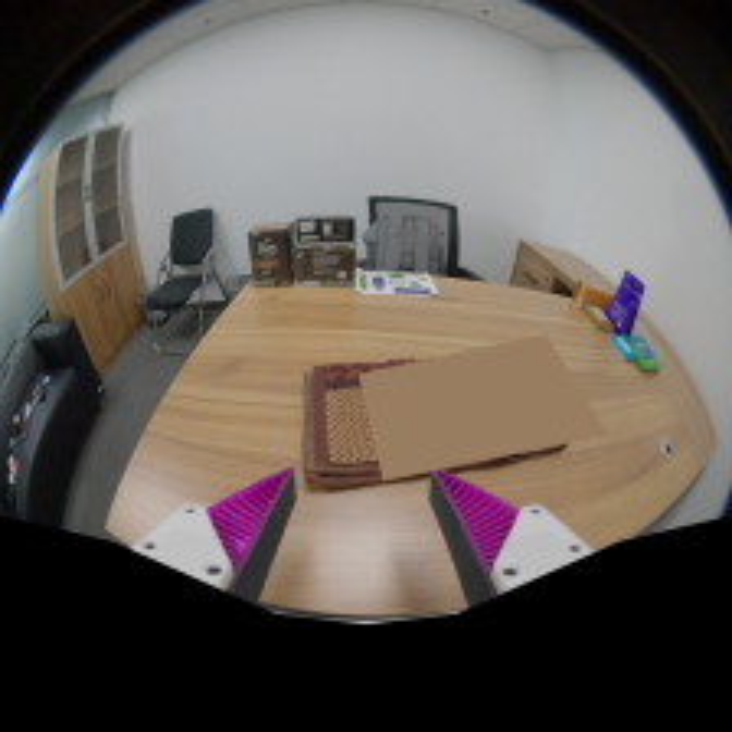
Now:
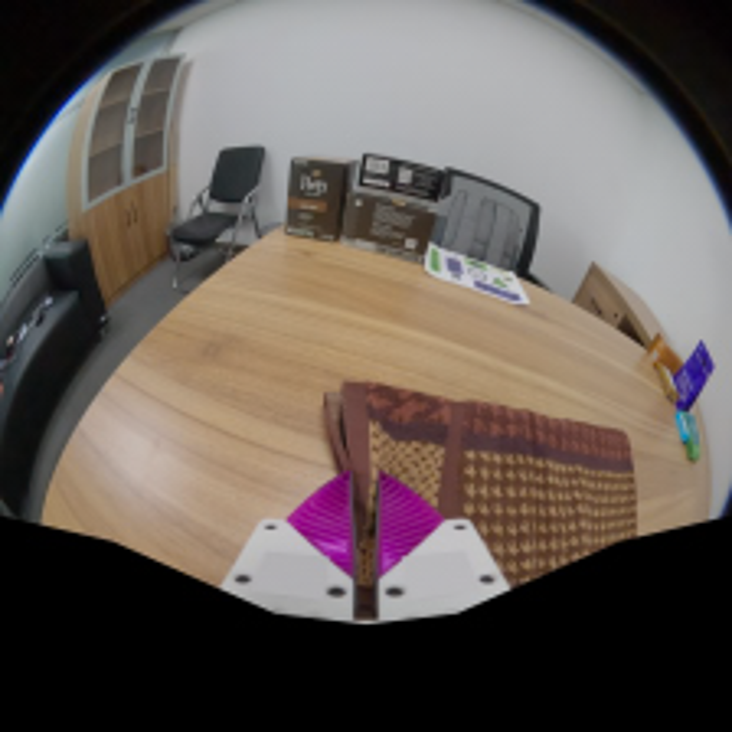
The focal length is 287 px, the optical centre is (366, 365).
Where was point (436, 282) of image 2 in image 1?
[365, 297]
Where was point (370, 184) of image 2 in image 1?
[306, 240]
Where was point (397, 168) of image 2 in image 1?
[321, 224]
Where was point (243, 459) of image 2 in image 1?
[264, 413]
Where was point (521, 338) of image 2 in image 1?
[430, 318]
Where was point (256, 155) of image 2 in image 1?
[206, 216]
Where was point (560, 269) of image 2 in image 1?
[492, 256]
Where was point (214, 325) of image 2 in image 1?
[226, 353]
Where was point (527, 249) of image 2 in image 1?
[453, 247]
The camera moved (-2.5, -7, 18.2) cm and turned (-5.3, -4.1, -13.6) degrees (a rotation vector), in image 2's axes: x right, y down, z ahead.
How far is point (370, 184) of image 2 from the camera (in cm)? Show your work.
Match in image 1: (306, 240)
Lens distortion: too large to triangulate
Depth ≈ 37.6 cm
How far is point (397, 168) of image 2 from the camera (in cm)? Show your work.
Match in image 1: (321, 224)
Lens distortion: too large to triangulate
Depth ≈ 35.2 cm
